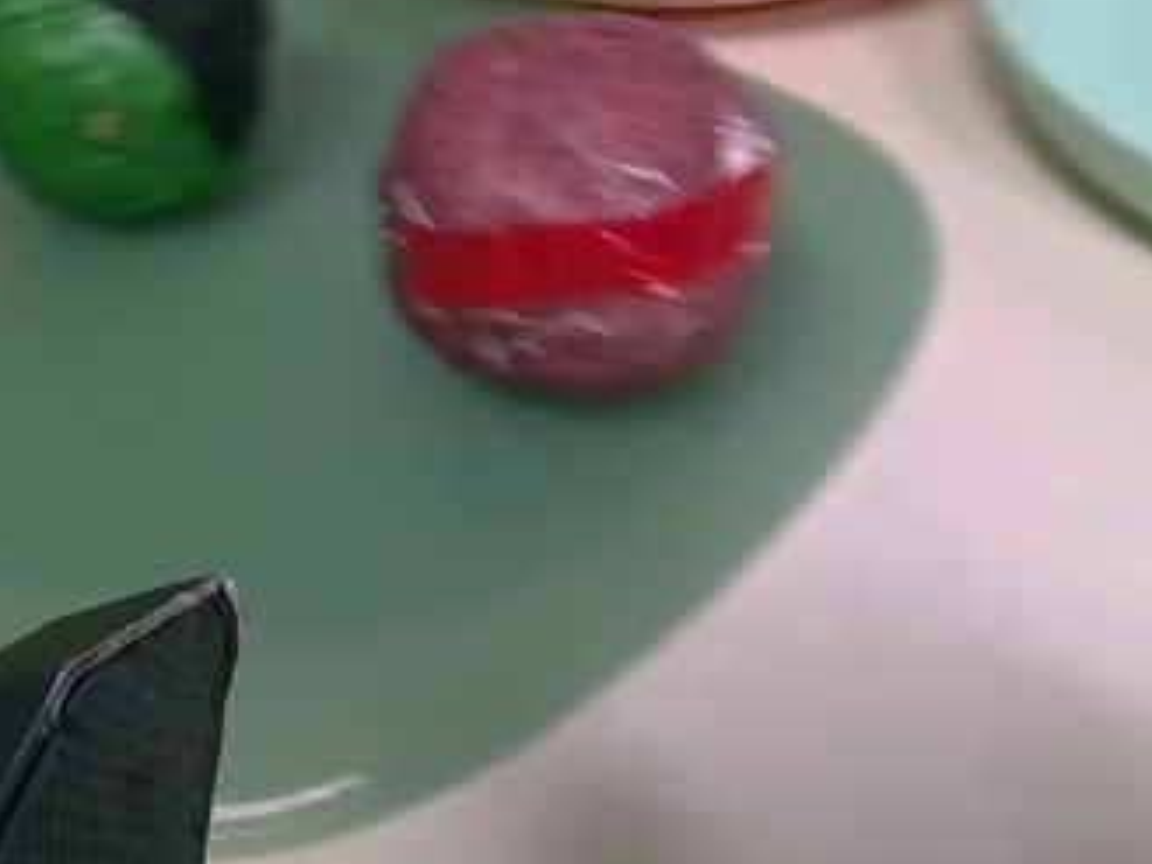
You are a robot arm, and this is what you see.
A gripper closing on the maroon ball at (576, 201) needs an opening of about 0.06 m.
